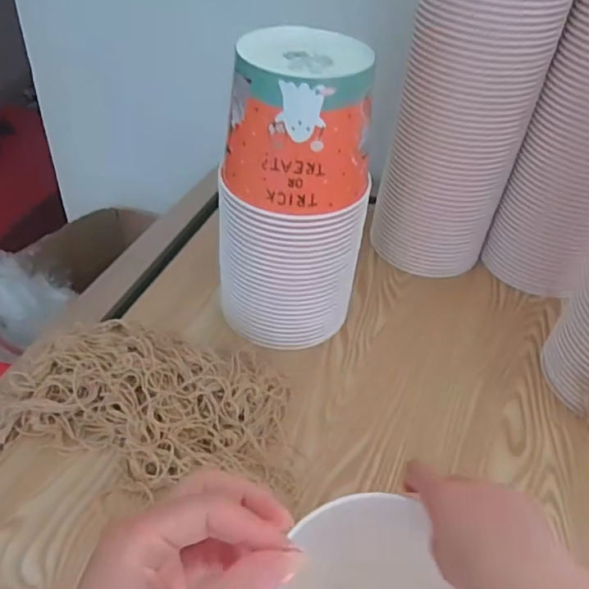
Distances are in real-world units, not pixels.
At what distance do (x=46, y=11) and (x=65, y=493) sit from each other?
919mm

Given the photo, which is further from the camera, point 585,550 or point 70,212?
point 70,212

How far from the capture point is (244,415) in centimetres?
57.5

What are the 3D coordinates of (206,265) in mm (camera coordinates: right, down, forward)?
(-121, -40, 772)

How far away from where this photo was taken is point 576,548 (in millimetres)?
518

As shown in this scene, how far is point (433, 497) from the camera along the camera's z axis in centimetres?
36.1

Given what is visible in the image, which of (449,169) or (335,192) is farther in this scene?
(449,169)

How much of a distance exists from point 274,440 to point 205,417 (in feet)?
0.24

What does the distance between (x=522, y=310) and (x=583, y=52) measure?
0.32 meters

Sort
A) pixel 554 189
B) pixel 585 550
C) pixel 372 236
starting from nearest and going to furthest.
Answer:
pixel 585 550, pixel 554 189, pixel 372 236

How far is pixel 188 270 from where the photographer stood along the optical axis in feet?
2.51

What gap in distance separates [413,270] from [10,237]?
1522 mm

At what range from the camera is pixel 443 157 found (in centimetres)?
71.1

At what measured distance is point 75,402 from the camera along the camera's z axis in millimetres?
563

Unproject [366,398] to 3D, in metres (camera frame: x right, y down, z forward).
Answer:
(0.081, 0.117, 0.636)

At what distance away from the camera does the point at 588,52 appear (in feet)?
2.08

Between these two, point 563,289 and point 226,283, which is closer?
point 226,283

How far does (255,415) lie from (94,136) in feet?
2.87

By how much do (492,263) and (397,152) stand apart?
213 millimetres

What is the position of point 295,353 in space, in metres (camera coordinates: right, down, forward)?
(0.001, 0.069, 0.664)

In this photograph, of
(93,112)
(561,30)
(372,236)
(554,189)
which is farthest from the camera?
(93,112)

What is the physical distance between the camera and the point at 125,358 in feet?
1.89

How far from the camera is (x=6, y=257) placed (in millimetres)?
1033
